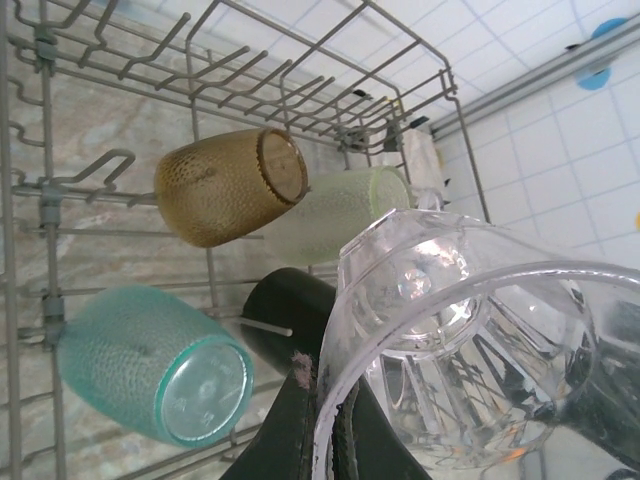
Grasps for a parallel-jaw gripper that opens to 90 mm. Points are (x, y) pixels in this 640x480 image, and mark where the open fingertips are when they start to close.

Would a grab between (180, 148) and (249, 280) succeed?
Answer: No

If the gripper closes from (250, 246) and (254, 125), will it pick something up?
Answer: Yes

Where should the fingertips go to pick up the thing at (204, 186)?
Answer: [[211, 122], [284, 228]]

